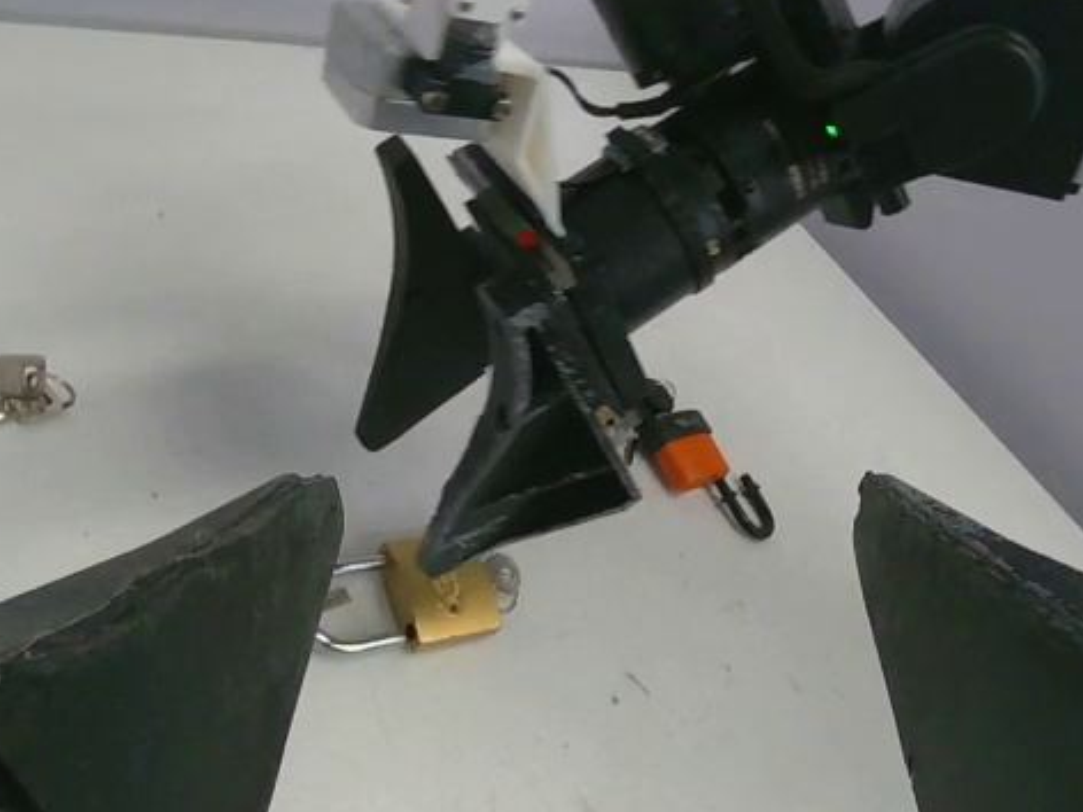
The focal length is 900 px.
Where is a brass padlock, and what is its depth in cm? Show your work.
Pixel: (457, 606)
Edge pixels: (411, 539), (422, 646)
Span in the image = sqrt((422 - 411)^2 + (646 - 539)^2) = 108 px
True span: about 4.6 cm
Depth = focal length * true span / span in the image = 900 * 4.6 / 108 = 38.3 cm
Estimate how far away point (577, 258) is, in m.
0.259
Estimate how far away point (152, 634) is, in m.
0.091
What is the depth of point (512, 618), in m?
0.399
